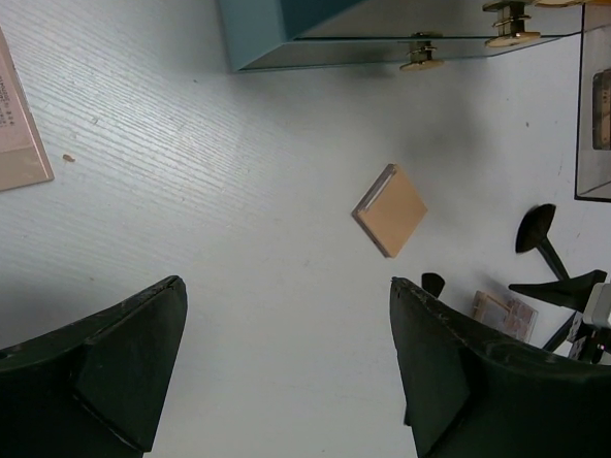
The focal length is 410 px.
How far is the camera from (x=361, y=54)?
0.32 meters

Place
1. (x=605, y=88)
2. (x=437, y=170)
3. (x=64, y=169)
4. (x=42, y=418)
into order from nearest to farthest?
1. (x=42, y=418)
2. (x=64, y=169)
3. (x=605, y=88)
4. (x=437, y=170)

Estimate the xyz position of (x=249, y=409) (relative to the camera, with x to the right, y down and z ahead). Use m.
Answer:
(-0.049, 0.156, 0.345)

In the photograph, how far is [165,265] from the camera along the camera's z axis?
0.29m

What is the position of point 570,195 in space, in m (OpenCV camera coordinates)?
(0.403, -0.051, 0.618)

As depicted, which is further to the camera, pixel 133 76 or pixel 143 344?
pixel 133 76

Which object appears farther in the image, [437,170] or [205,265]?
[437,170]

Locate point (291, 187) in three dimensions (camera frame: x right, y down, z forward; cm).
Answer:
(-1.2, -3.5, 34.7)

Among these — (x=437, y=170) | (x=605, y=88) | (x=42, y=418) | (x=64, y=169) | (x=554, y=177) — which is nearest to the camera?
(x=42, y=418)

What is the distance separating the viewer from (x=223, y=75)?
1.001 feet

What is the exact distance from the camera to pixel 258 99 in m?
0.32

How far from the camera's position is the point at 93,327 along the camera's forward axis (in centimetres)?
9.3

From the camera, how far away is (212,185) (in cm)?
30.8

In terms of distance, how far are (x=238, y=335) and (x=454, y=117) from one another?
0.33m

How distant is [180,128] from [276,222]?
10.6 cm

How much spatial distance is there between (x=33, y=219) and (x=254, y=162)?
0.16 m

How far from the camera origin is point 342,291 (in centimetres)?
38.8

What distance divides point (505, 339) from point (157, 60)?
278 mm

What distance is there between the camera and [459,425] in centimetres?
8.1

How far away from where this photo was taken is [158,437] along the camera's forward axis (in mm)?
303

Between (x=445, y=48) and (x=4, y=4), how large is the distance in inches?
12.68

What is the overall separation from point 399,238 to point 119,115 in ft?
0.90
